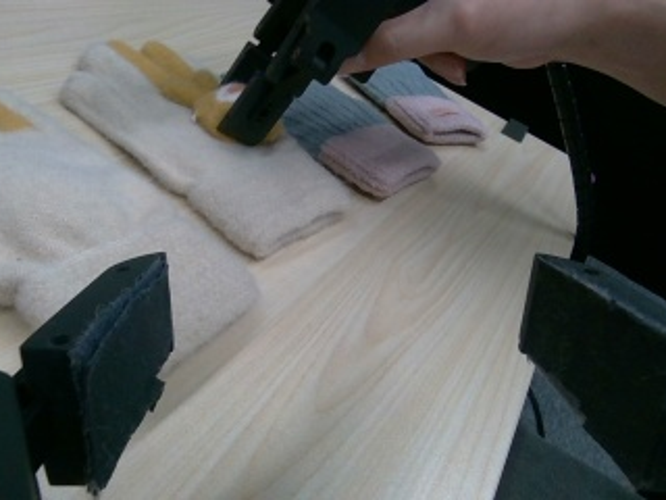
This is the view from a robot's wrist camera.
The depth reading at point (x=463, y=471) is 167 millimetres.
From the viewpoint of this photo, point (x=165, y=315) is 91 millimetres away.
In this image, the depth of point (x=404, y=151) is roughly 301 millimetres.
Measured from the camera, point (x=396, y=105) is 366 millimetres away.
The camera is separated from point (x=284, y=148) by 256 millimetres.
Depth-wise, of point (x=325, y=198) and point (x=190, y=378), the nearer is point (x=190, y=378).
